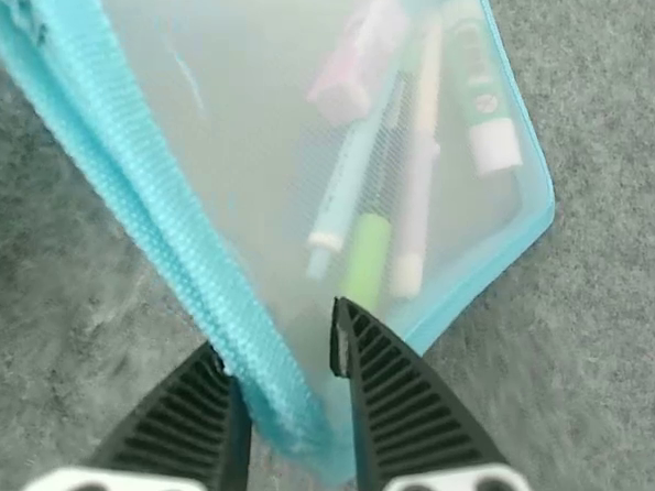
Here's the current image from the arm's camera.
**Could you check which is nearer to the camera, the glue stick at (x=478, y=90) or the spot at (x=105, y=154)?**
The spot at (x=105, y=154).

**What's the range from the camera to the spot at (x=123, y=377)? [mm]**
~194 mm.

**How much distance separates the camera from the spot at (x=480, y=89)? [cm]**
~25.1 cm.

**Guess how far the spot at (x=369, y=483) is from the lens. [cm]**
~8.2 cm.

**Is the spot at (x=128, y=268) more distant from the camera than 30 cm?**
No.

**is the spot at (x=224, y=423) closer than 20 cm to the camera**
Yes.

